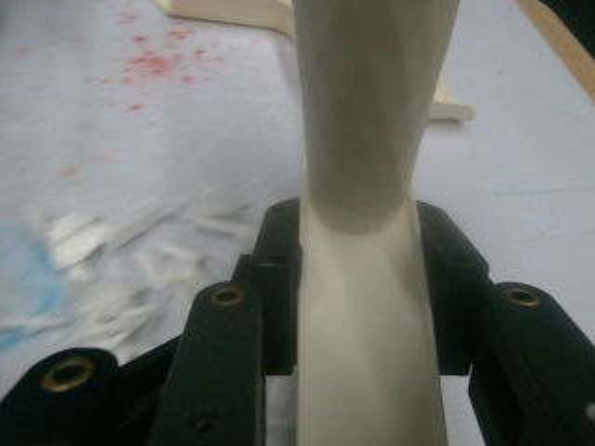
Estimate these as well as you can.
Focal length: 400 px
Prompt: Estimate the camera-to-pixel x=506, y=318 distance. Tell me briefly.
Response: It's about 6.6 cm away.

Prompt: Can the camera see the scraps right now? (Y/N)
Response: Y

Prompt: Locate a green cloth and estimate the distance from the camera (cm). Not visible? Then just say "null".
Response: null

